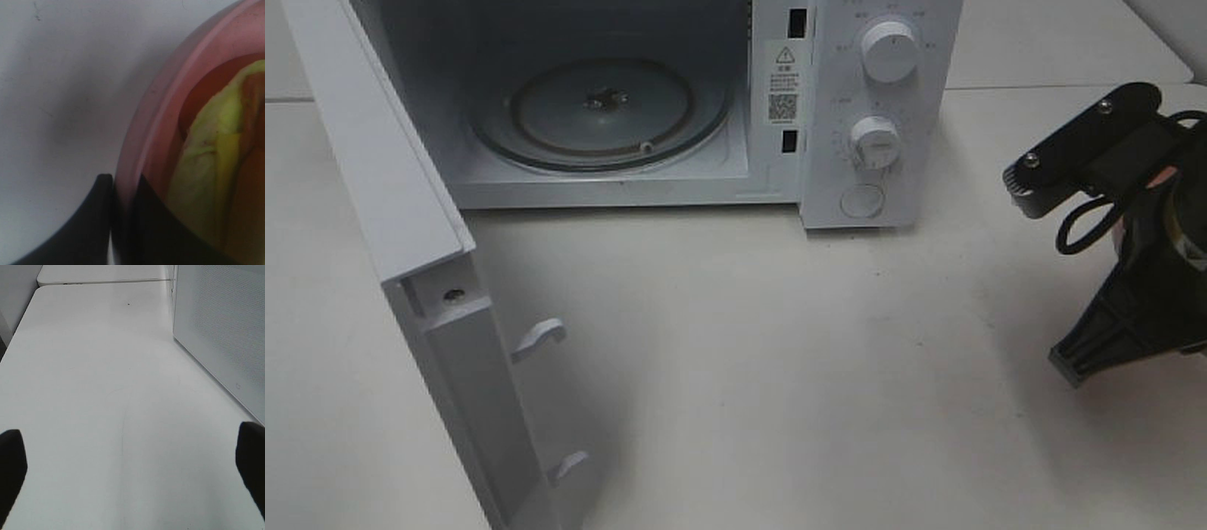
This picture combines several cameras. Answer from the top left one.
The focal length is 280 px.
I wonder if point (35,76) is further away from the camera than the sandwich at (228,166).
Yes
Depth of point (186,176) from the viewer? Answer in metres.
0.127
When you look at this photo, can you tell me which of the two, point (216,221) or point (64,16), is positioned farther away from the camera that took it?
point (64,16)
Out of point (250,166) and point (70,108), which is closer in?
point (250,166)
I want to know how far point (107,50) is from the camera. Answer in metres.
0.222
